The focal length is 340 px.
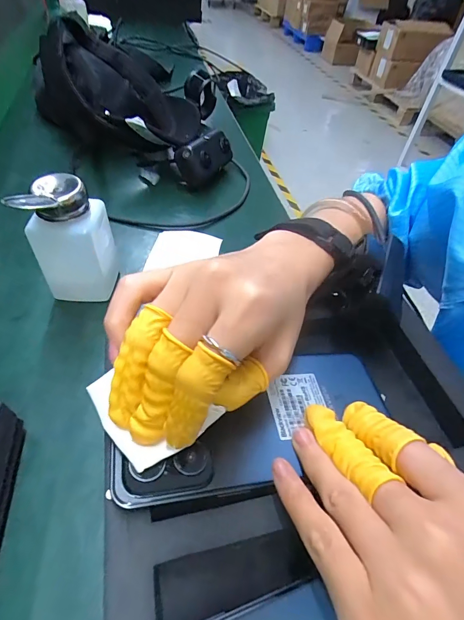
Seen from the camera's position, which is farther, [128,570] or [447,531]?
[128,570]

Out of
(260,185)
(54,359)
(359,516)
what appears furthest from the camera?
(260,185)

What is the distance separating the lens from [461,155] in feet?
0.83

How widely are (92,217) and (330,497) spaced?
261mm

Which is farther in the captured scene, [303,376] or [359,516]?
[303,376]

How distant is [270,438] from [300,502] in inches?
1.81

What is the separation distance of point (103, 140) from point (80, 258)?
281 millimetres

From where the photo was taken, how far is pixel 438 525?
11.4cm

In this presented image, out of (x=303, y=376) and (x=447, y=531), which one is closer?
(x=447, y=531)

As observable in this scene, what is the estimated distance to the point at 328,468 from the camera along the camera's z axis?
162 millimetres

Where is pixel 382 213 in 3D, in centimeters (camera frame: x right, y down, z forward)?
(12.7, -8.2, 29.0)

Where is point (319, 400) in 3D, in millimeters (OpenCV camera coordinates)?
(53, 55, 207)

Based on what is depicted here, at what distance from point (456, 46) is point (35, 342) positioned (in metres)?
2.48

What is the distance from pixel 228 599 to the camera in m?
0.16

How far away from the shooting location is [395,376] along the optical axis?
0.24m

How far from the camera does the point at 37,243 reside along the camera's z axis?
0.27 metres

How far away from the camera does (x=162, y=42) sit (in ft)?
2.91

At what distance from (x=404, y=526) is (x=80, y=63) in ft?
1.98

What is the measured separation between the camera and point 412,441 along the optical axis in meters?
0.15

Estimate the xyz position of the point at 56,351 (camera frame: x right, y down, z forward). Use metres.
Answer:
(-0.145, 0.034, 0.283)

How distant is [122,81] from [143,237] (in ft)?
0.91

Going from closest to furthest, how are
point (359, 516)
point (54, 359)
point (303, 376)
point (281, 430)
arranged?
point (359, 516)
point (281, 430)
point (303, 376)
point (54, 359)

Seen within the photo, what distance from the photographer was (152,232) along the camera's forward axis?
1.301 ft
